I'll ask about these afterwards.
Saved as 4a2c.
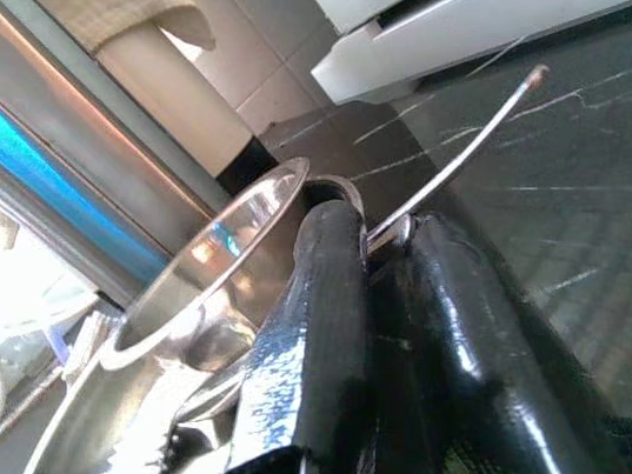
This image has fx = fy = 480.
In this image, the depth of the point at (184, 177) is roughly 30.0cm.
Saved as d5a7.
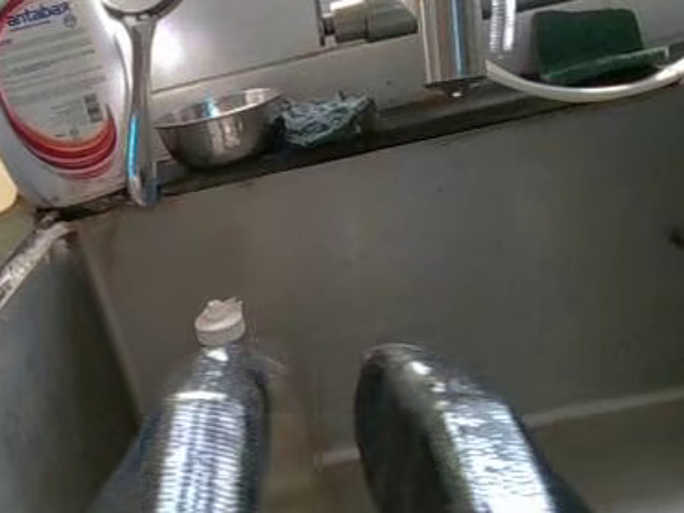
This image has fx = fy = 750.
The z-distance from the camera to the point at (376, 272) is 49.5cm.
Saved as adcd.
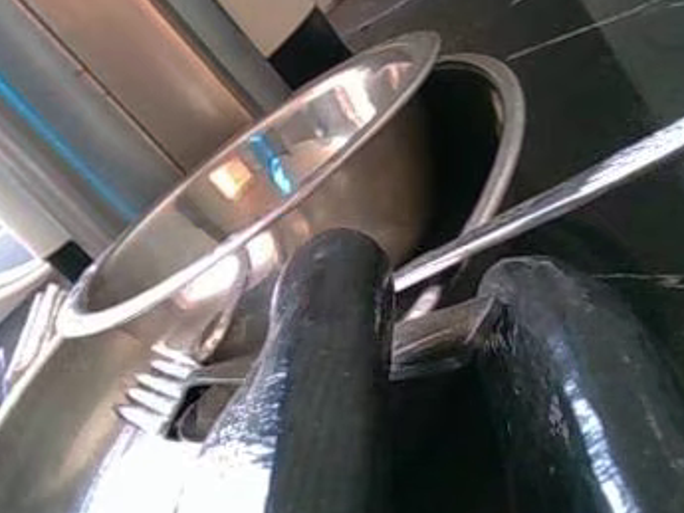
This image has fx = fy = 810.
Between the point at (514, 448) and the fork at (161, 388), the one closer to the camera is the point at (514, 448).
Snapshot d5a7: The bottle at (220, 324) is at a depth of 41.6cm.
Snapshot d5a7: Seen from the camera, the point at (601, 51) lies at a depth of 48.9cm.
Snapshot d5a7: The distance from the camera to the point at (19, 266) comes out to 37.4cm.
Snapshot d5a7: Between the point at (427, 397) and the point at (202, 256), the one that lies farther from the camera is the point at (202, 256).
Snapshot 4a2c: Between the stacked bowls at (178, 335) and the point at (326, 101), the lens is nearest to the stacked bowls at (178, 335).
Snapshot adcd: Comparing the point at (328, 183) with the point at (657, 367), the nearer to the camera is the point at (657, 367).
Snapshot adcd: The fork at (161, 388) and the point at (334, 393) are 14.5cm apart.
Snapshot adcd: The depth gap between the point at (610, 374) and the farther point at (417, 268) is 6.8cm.
